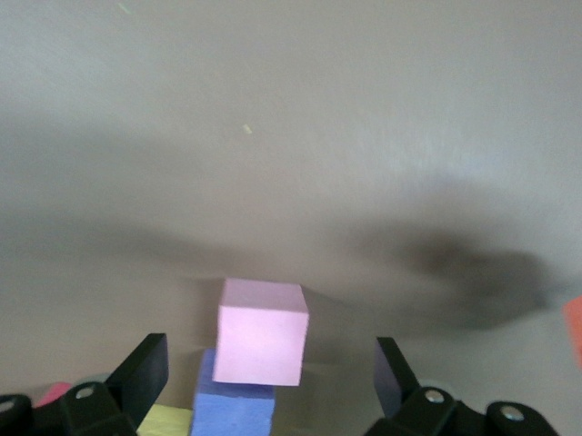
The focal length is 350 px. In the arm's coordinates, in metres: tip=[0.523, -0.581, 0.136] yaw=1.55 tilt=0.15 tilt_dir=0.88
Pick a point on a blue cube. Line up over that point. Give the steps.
Blue cube: at (235, 411)
Going straight down, the gripper lands at: (262, 264)
Offset right in the image ≈ -0.025 m
Offset up in the image ≈ -0.095 m
Image right, in the arm's axes = (cos(yaw), sin(yaw)) = (cos(1.55), sin(1.55)) = (0.021, 1.000)
Image up, in the arm's axes = (-sin(yaw), cos(yaw)) = (-1.000, 0.021)
Move = offset right · image right + offset up · image up = -0.025 · (0.021, 1.000) + (-0.095) · (-1.000, 0.021) = (0.094, -0.027) m
Goal = tip + move = (0.523, -0.581) + (0.094, -0.027) = (0.617, -0.608) m
Distance to move = √(0.094² + (-0.027)²) = 0.098 m
Lined up already (within 0.02 m)? 0.098 ≥ 0.02, so no
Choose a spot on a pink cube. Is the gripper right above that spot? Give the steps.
Pink cube: at (261, 331)
Going straight down, the gripper lands at: (262, 264)
Offset right in the image ≈ -0.003 m
Offset up in the image ≈ -0.029 m
Image right, in the arm's axes = (cos(yaw), sin(yaw)) = (cos(1.55), sin(1.55)) = (0.021, 1.000)
Image up, in the arm's axes = (-sin(yaw), cos(yaw)) = (-1.000, 0.021)
Move = offset right · image right + offset up · image up = -0.003 · (0.021, 1.000) + (-0.029) · (-1.000, 0.021) = (0.029, -0.004) m
Goal = tip + move = (0.523, -0.581) + (0.029, -0.004) = (0.552, -0.585) m
Distance to move = √(0.029² + (-0.004)²) = 0.029 m
Lined up (within 0.02 m)? 0.029 ≥ 0.02, so no
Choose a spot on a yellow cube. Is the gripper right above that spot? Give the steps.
Yellow cube: at (165, 423)
Going straight down, the gripper lands at: (262, 264)
Offset right in the image ≈ -0.089 m
Offset up in the image ≈ -0.137 m
Image right, in the arm's axes = (cos(yaw), sin(yaw)) = (cos(1.55), sin(1.55)) = (0.021, 1.000)
Image up, in the arm's axes = (-sin(yaw), cos(yaw)) = (-1.000, 0.021)
Move = offset right · image right + offset up · image up = -0.089 · (0.021, 1.000) + (-0.137) · (-1.000, 0.021) = (0.135, -0.092) m
Goal = tip + move = (0.523, -0.581) + (0.135, -0.092) = (0.658, -0.673) m
Distance to move = √(0.135² + (-0.092)²) = 0.163 m
Lined up (within 0.02 m)? 0.163 ≥ 0.02, so no
